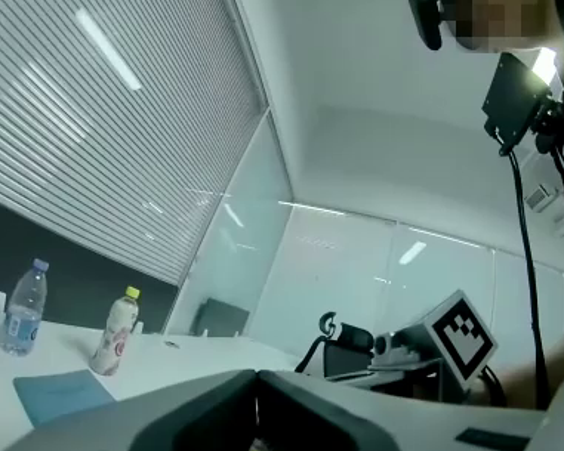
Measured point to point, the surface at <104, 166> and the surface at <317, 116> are 2.92 m apart.
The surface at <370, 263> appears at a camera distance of 2.16 m.
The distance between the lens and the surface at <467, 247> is 2.06 m.
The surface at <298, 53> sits 1.95 m from the camera.
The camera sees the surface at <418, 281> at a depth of 1.99 m.
